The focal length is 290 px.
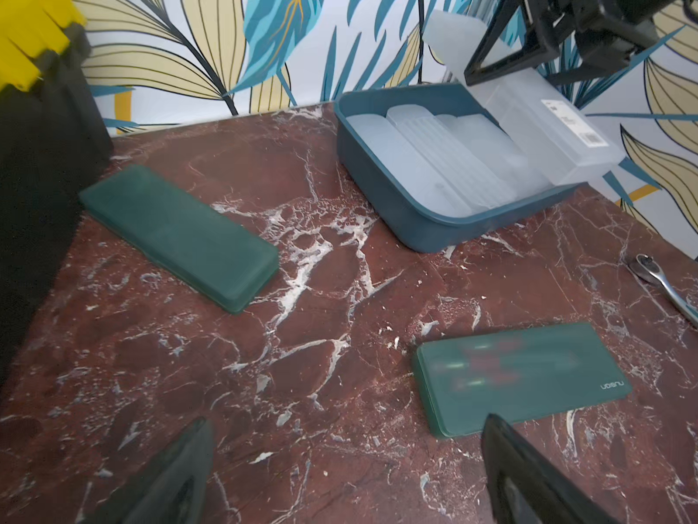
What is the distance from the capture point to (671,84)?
0.45m

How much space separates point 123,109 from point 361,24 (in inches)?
15.82

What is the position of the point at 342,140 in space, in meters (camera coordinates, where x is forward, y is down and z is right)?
(0.385, -0.150, -0.009)

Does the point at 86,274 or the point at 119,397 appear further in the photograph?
the point at 86,274

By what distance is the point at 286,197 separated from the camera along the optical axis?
370mm

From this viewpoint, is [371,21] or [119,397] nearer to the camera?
[119,397]

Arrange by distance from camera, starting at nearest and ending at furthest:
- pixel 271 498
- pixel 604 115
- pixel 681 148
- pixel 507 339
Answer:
pixel 271 498 < pixel 507 339 < pixel 681 148 < pixel 604 115

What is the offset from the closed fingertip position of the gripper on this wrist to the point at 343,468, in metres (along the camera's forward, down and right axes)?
(0.124, 0.094, -0.003)

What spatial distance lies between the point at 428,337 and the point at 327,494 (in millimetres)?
153

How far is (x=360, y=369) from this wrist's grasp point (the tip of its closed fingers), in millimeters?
173

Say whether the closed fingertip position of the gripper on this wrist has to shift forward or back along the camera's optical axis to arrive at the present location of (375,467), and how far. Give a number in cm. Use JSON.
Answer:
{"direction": "forward", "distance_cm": 12.8}

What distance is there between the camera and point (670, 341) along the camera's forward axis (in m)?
0.35

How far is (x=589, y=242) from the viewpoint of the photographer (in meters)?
0.43

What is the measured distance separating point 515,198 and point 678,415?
258 mm

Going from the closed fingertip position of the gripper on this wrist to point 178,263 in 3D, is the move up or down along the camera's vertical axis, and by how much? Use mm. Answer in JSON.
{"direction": "up", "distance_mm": 49}

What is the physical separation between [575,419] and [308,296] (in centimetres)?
27.3

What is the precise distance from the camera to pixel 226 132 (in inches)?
16.67

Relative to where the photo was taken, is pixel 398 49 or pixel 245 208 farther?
pixel 398 49

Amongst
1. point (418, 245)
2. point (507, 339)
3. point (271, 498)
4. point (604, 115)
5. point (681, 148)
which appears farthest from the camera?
point (604, 115)

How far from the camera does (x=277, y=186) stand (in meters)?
0.38

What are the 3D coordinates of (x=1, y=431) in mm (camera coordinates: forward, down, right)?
(195, 107, -234)

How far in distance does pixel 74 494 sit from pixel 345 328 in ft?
0.70

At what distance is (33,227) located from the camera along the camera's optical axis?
0.756 feet

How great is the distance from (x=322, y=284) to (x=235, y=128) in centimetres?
28.1

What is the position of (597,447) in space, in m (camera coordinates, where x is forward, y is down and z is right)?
(0.264, 0.154, 0.221)

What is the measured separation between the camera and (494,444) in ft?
0.28

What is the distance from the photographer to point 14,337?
216 mm
